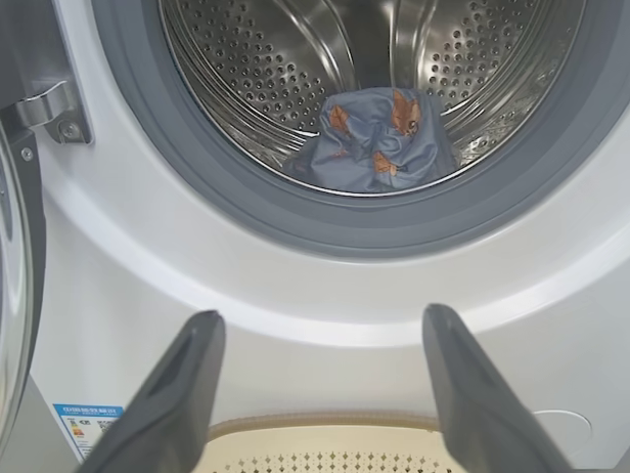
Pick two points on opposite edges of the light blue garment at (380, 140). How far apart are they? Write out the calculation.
Physical span: about 13.2 cm
Endpoints: (309, 140), (447, 140)
Span in the image = 447 - 309 = 138 px
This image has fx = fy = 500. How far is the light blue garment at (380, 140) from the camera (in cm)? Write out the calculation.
Depth = focal length * physical span / span in the image = 500 * 13.2 / 138 = 47.8 cm
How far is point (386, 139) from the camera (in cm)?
45.6
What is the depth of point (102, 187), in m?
0.333
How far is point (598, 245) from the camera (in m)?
0.360
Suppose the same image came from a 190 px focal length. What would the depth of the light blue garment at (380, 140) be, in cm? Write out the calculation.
Depth = focal length * physical span / span in the image = 190 * 13.2 / 138 = 18.2 cm
